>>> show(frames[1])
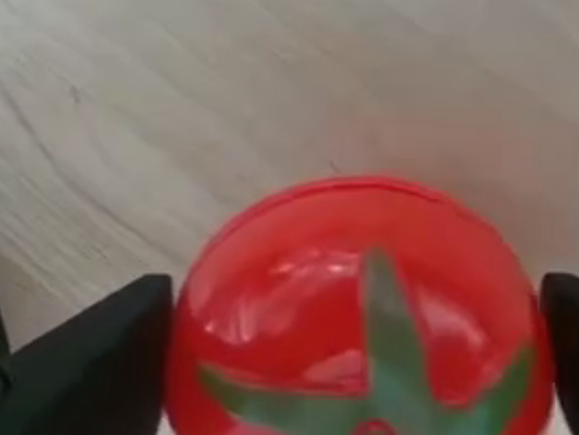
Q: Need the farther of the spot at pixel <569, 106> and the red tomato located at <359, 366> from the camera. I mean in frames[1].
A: spot at pixel <569, 106>
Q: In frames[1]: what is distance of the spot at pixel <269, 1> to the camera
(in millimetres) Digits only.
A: 122
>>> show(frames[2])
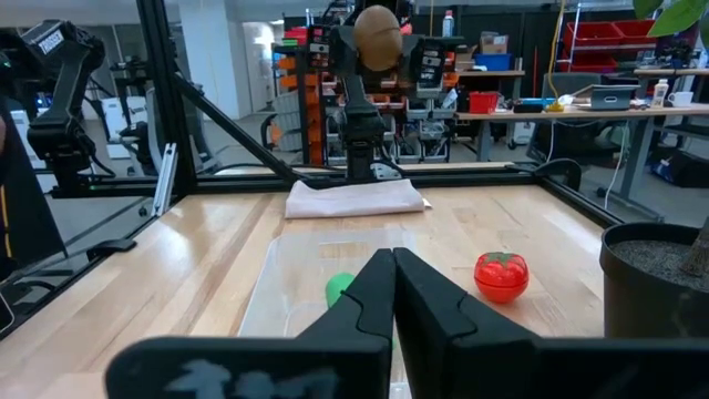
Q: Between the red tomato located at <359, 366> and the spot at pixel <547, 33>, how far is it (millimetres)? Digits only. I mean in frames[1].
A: 59
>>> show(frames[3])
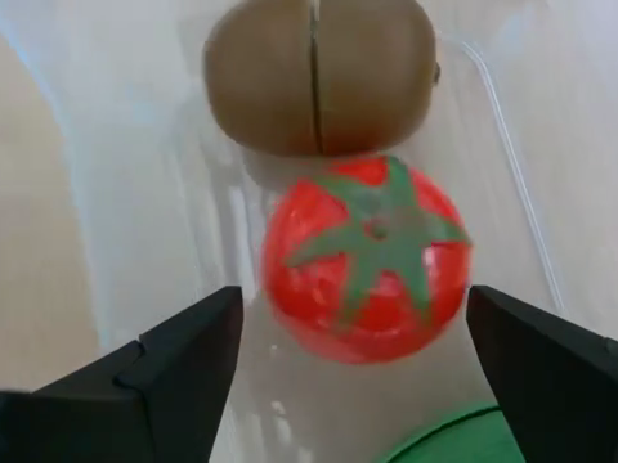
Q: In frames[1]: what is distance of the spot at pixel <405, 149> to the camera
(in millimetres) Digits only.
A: 122
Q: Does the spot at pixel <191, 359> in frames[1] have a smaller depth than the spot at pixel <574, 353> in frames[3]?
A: no
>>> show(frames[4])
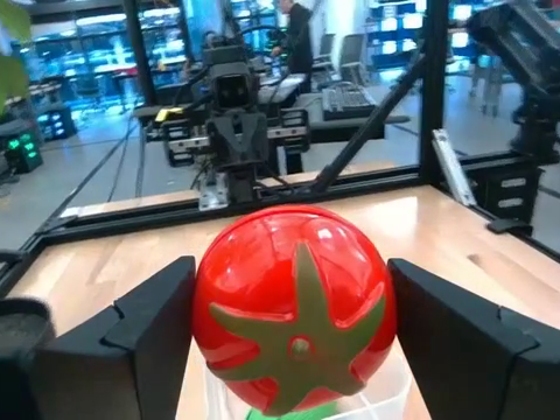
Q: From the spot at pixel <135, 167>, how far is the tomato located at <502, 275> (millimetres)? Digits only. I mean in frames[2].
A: 2718
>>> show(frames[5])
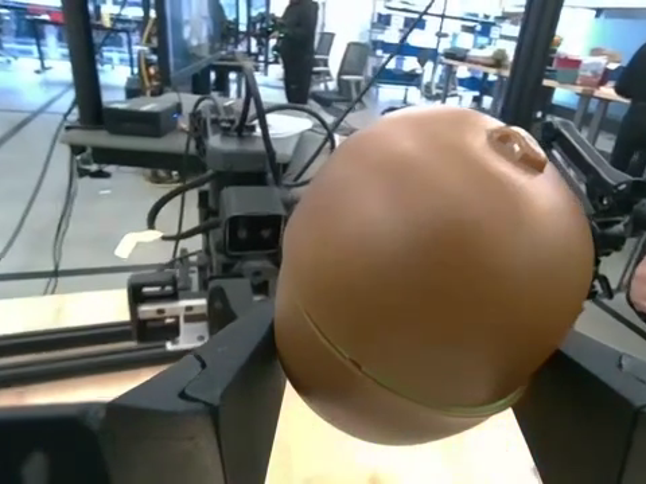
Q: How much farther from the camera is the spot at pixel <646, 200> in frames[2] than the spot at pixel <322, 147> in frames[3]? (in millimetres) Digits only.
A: 2461
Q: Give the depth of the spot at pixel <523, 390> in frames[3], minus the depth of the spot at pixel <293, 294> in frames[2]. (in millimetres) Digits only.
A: -319
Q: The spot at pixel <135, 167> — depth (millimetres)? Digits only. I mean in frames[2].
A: 2478
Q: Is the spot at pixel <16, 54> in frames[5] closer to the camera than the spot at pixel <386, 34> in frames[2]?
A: no
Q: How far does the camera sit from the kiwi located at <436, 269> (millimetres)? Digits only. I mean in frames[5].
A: 65
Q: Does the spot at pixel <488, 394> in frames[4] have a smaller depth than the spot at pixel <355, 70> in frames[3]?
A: yes
